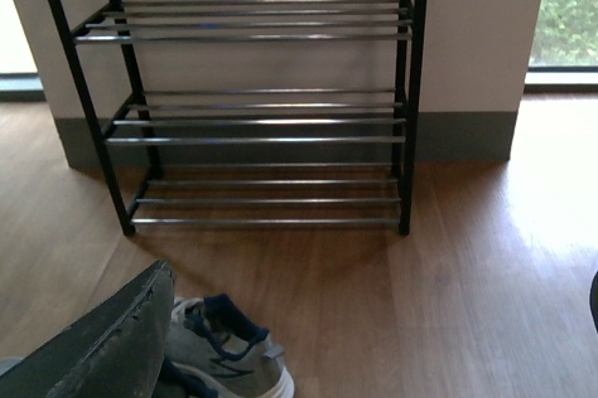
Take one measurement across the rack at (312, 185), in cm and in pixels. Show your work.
True span ≈ 50.4 cm
Edges: (63, 46), (423, 46)
Span in pixels = 423 - 63 = 360 px
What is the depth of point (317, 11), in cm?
87.6
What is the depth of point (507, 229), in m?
0.90
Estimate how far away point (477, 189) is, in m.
1.01
